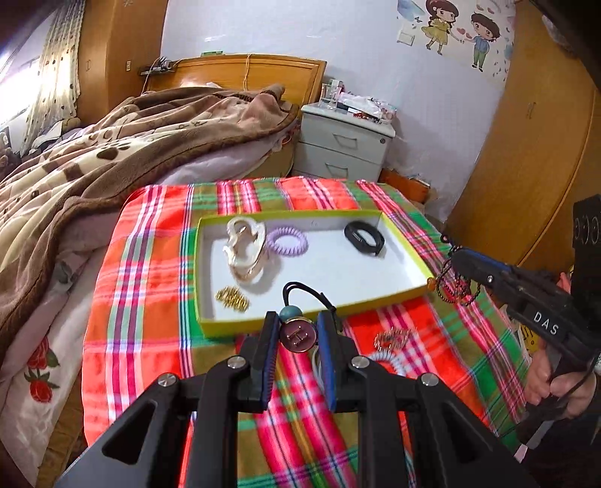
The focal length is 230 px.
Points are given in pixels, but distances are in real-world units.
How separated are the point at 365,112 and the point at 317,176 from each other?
39.4 cm

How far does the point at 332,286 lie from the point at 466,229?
1204 mm

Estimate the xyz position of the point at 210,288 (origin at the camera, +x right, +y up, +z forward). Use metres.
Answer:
(-0.094, -0.033, 0.238)

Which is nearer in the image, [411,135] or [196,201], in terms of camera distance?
[196,201]

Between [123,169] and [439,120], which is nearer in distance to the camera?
[123,169]

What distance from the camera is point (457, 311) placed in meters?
0.274

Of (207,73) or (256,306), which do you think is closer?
(256,306)

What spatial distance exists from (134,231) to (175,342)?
0.189m

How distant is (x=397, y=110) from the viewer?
1040 mm

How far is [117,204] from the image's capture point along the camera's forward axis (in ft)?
1.157

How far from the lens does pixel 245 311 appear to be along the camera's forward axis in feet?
0.743

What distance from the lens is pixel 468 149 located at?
1.003m

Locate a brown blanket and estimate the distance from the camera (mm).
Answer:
(113,158), 509 mm

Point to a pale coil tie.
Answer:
(391,360)

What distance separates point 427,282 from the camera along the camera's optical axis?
0.845ft

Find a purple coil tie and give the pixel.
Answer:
(287, 240)

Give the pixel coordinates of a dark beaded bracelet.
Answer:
(455, 287)

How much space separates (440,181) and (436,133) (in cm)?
30.5

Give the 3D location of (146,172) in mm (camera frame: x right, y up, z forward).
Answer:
(-344, 197, 421)

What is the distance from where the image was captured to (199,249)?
25.0 centimetres

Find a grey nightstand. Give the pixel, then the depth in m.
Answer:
(346, 143), 0.866 m

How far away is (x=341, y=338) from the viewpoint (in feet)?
0.310

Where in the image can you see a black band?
[364, 237]
